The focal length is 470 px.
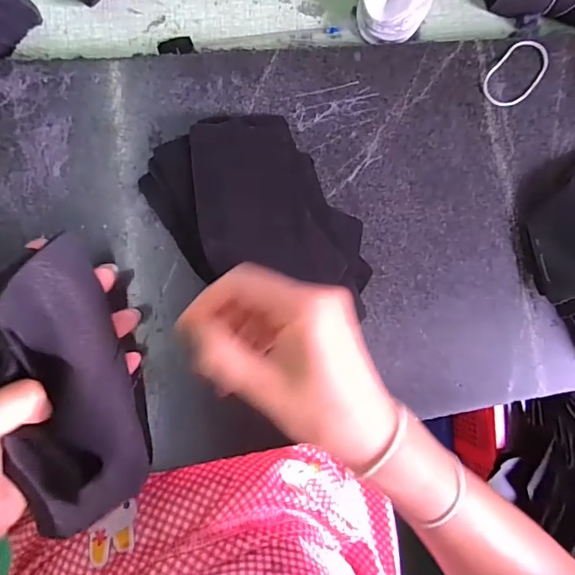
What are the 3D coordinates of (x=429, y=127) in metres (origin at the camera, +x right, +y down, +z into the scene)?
(0.116, -0.131, 0.376)

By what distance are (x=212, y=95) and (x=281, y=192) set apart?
3.69 inches

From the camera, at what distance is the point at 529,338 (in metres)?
0.39

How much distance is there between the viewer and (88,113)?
0.33 m

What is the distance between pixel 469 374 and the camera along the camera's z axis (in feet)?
1.25

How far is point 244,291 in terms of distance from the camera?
0.26 m

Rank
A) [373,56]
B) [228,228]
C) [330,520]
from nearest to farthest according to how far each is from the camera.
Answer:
[228,228]
[373,56]
[330,520]

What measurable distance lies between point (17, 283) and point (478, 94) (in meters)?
0.37

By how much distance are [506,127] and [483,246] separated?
0.345 ft

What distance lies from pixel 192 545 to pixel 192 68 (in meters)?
0.36

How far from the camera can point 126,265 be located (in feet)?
1.09

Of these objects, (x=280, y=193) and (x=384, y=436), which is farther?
(x=280, y=193)

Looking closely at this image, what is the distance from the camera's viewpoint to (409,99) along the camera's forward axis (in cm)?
37.3

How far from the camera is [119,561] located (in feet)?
1.28

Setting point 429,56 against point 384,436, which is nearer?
point 384,436

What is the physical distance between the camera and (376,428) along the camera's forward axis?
258mm

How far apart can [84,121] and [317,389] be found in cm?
24.7

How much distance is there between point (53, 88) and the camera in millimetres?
322

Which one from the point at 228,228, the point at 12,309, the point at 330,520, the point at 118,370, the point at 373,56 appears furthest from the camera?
the point at 330,520

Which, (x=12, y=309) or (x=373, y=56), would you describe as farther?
(x=373, y=56)

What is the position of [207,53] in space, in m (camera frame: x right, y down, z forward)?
(-0.061, -0.178, 0.342)

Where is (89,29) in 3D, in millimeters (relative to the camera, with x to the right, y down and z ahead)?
(-156, -203, 351)

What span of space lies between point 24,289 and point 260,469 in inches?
10.63
